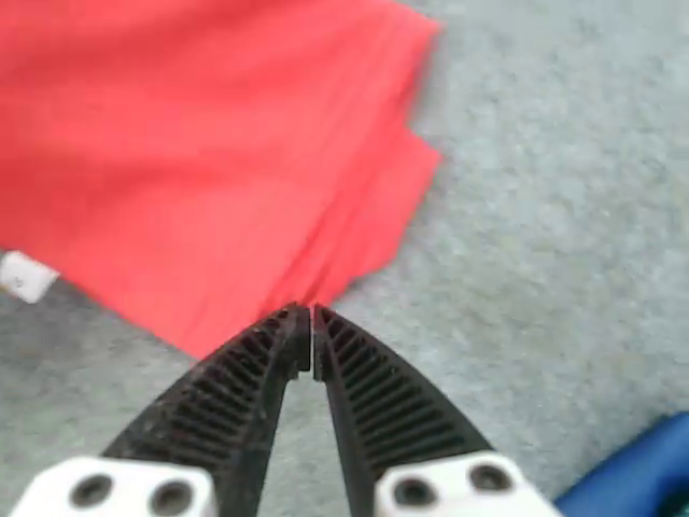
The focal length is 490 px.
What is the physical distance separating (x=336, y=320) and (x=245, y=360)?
2.6 cm

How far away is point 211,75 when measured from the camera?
0.19 m

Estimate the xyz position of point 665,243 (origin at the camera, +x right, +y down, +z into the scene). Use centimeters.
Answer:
(14.6, -0.4, 21.9)

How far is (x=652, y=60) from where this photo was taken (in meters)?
0.20

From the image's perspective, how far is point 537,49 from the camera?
197mm

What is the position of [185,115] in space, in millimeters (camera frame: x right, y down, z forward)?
(-59, -53, 190)

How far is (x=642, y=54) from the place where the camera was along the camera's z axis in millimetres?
201

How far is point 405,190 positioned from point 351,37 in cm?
6.3

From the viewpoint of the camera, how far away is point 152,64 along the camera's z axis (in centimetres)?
18.7

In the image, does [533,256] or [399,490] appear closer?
[399,490]

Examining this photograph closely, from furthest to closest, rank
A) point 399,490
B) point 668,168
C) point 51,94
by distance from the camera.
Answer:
point 668,168 > point 51,94 > point 399,490

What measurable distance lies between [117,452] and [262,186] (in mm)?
127

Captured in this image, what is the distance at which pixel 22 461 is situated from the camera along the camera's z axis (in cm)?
21.3

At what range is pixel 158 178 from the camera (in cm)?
18.9

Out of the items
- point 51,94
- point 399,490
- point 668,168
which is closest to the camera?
point 399,490

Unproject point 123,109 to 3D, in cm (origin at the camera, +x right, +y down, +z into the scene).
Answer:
(-8.2, -5.5, 18.8)

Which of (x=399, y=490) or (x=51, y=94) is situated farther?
(x=51, y=94)

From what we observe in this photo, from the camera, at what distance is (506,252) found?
0.699 ft

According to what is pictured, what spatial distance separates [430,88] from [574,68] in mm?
60

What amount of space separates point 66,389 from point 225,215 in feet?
0.34

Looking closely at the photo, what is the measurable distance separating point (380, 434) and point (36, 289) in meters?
0.17

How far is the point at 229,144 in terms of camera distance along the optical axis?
191 mm

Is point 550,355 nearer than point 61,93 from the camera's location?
No
